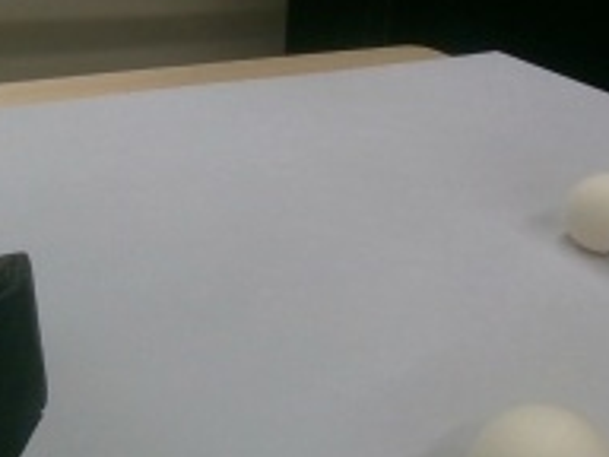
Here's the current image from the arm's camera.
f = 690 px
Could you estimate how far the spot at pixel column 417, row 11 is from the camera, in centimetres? about 133.8 cm
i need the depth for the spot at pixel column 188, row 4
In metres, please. about 1.690 m
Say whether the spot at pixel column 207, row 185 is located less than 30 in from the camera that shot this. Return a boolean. true
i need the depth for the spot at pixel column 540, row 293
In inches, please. about 12.3 in
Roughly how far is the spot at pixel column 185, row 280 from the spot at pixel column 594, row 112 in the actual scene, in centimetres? about 41.0 cm
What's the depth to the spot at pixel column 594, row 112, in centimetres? about 55.8 cm
